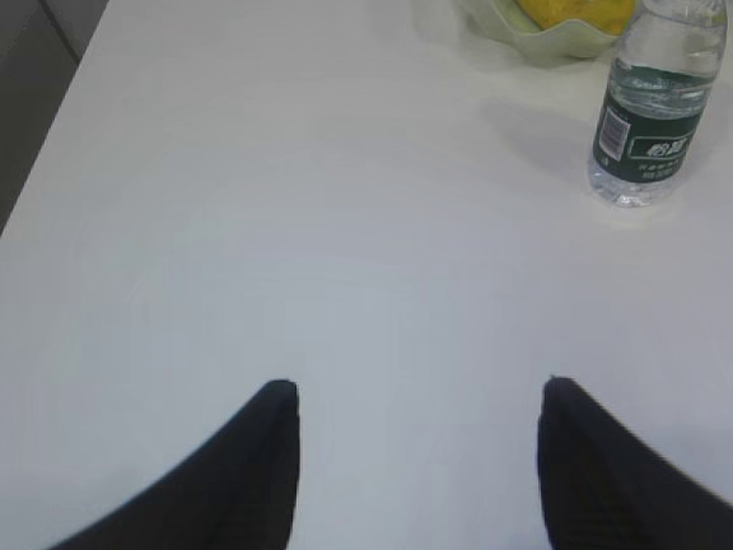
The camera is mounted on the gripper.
Input: quick check: the bottle at (666, 64) left or right of the tool tip
Output: right
Input: what is distance of the bottle at (666, 64) to the camera
Report lengths in mm. Digits only.
Output: 344
Input: Which way in the onboard image, up or down, gets the tool pointing at the bottle at (666, 64)?
Output: up
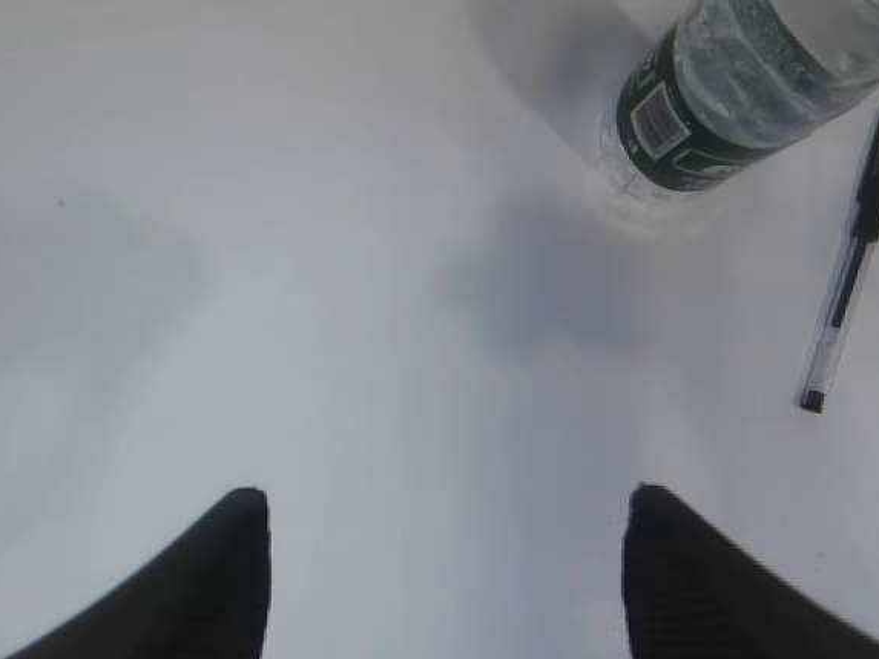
Input: quick check: the bottle at (746, 75) left or right of the tool tip
Output: right
Input: what is distance of the bottle at (746, 75) to the camera
Report lengths in mm. Digits only.
Output: 226
Input: Which way in the onboard image, up or down, gets the tool pointing at the bottle at (746, 75)?
Output: up
